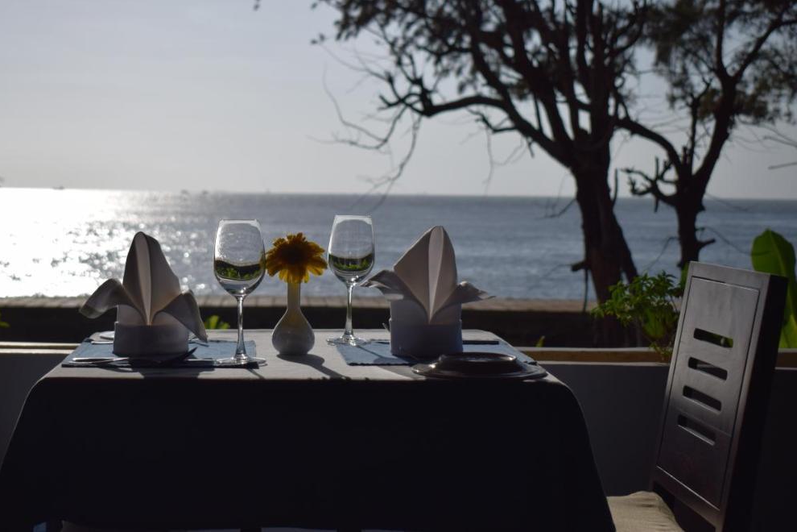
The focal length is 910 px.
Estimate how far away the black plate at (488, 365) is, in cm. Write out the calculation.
Opposite edges: (412, 368), (543, 369)
Actual size ≈ 22.9 cm
Apparent size = √((543 - 412)² + (369 - 368)²) = 131 px
Distance from the camera = focal length × actual size / apparent size = 910 × 22.9 / 131 = 159.1 cm
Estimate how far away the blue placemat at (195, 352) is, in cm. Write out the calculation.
Opposite edges: (71, 352), (256, 349)
Actual size ≈ 37.9 cm
Apparent size = √((256 - 71)² + (352 - 349)²) = 185 px
Distance from the camera = focal length × actual size / apparent size = 910 × 37.9 / 185 = 186.4 cm
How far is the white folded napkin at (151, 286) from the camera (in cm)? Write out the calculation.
Opposite edges: (80, 310), (207, 336)
Actual size ≈ 26.0 cm
Apparent size = √((207 - 80)² + (336 - 310)²) = 130 px
Distance from the camera = focal length × actual size / apparent size = 910 × 26.0 / 130 = 182.0 cm
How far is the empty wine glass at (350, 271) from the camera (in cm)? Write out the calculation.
Opposite edges: (350, 215), (350, 346)
Actual size ≈ 27.8 cm
Apparent size = 346 - 215 = 131 px
Distance from the camera = focal length × actual size / apparent size = 910 × 27.8 / 131 = 193.1 cm
